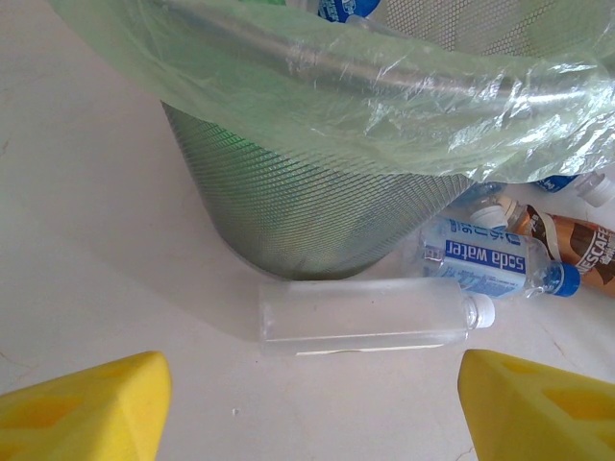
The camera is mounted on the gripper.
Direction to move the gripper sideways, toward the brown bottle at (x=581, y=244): right.
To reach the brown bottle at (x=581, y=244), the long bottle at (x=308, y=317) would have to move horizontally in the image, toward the right.
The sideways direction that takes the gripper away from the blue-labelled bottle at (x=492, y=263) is left.
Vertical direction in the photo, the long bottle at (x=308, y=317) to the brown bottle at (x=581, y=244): up.
